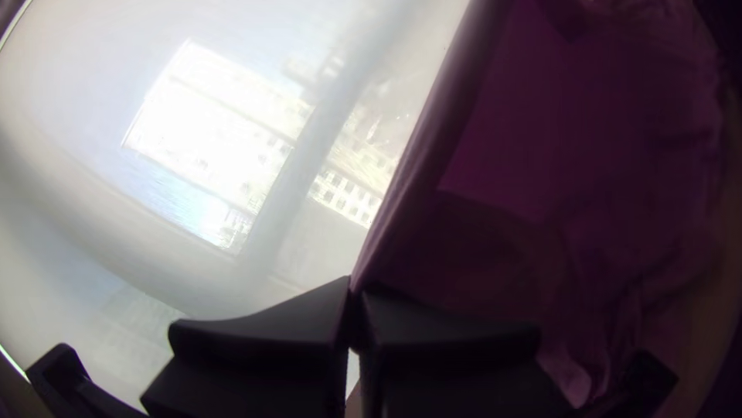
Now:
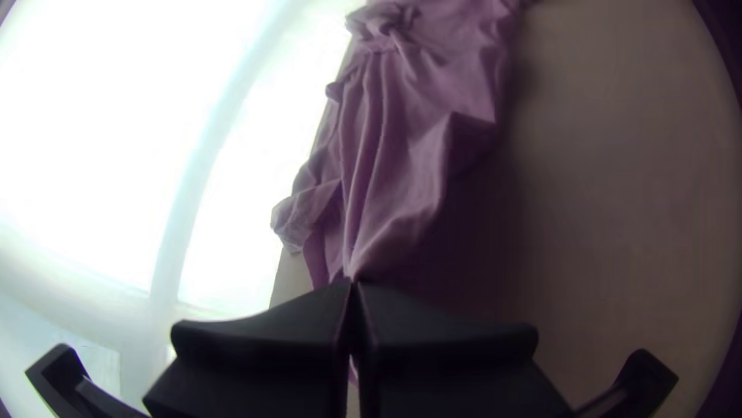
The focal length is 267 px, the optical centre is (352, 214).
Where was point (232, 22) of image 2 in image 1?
out of view
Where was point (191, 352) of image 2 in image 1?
on the gripper
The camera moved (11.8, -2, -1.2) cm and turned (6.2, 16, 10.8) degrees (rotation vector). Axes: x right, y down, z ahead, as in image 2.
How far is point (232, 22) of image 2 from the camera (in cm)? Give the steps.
Match in image 1: out of view, so can't triangulate
Depth by eye ≈ 49.4 cm
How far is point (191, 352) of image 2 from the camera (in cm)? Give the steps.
Match in image 1: it moves with the camera, so can't triangulate
Depth by eye ≈ 3.8 cm
